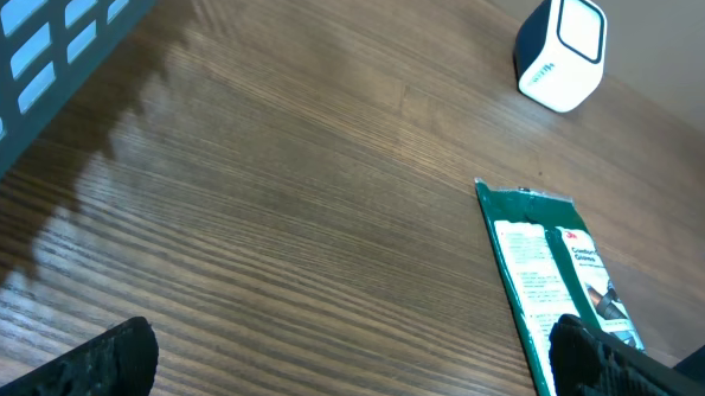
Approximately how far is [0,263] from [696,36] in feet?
2.739

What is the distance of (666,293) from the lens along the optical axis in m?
0.396

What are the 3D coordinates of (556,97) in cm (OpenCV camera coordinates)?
(25.1, -12.4, 47.1)

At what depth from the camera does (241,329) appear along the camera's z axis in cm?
21.0

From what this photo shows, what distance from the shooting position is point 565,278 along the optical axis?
13.28 inches

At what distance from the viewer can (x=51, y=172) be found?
0.684 ft

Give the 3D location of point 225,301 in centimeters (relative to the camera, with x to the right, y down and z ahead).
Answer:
(-7.0, 5.8, 21.3)

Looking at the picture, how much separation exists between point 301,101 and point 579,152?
355 mm

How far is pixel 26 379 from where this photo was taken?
0.064 metres

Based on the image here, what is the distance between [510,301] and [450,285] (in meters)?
0.057

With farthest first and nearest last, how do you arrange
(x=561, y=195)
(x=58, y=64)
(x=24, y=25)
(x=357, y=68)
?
(x=561, y=195), (x=357, y=68), (x=58, y=64), (x=24, y=25)

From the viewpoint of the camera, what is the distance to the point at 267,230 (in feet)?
0.802

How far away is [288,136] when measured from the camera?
11.37 inches

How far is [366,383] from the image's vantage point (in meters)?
0.223

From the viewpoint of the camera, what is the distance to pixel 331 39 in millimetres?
369

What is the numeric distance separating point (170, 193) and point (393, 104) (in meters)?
0.215

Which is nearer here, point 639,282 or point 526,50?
point 639,282

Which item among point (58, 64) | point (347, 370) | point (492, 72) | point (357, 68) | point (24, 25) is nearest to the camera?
point (24, 25)

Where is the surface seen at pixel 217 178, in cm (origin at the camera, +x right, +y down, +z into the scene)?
(-8.7, -1.3, 24.8)

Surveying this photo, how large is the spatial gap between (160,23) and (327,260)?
0.219 metres

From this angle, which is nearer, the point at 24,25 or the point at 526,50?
the point at 24,25

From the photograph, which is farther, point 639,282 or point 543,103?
point 543,103
